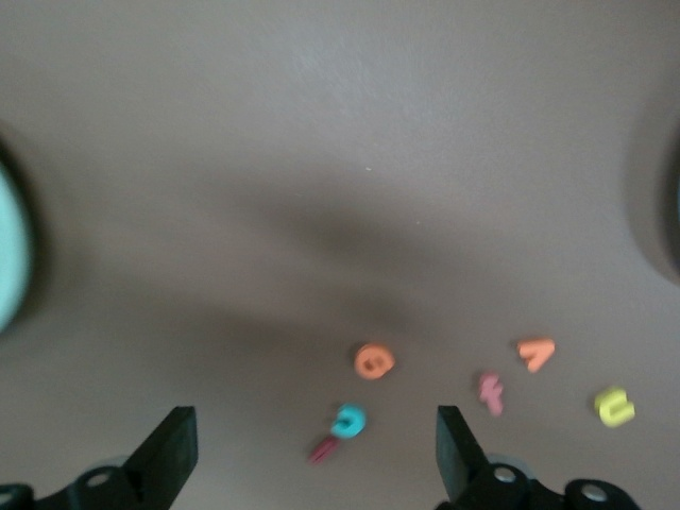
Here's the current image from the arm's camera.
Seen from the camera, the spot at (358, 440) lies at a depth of 33cm.
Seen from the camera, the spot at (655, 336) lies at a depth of 30cm.
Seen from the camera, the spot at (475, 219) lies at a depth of 28cm.
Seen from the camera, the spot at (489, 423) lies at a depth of 33cm.
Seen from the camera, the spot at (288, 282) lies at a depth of 29cm.
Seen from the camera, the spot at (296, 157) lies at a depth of 27cm.
